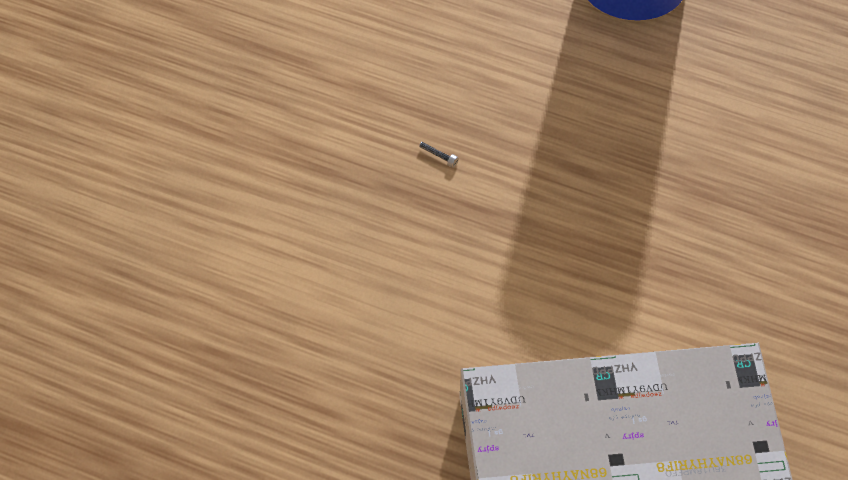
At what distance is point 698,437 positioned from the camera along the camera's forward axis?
77.3 centimetres

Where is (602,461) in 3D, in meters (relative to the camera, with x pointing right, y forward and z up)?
(0.071, 0.766, -0.088)

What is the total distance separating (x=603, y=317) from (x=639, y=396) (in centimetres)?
6.0

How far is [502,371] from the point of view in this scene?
0.790 m

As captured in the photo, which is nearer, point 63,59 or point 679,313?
point 679,313

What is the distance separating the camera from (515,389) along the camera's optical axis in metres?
0.785

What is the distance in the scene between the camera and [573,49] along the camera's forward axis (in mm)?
923

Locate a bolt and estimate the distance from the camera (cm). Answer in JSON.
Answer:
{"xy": [449, 159], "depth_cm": 87.8}

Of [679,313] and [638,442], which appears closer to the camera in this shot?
[638,442]

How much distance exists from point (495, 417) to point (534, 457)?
0.024m

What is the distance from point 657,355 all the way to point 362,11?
246mm

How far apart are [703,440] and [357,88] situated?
0.815 feet

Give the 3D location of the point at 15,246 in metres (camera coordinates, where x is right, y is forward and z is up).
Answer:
(-0.180, 0.854, -0.003)

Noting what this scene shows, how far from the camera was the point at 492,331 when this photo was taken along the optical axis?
83.0 cm

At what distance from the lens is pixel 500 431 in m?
0.774

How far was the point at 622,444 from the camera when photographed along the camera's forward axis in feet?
2.529

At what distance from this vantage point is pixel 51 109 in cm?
89.9
